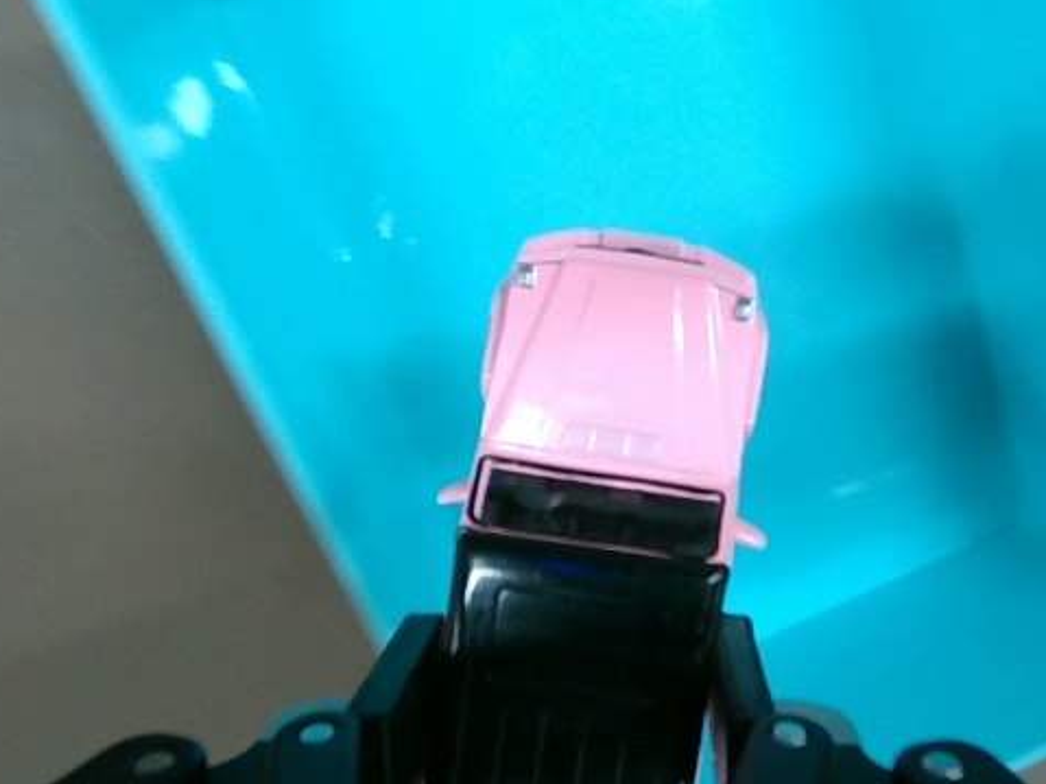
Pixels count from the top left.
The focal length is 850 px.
**the turquoise bin or the pink jeep toy nearer to camera**
The pink jeep toy

**I'd like to know the width of the pink jeep toy.**
~5 cm

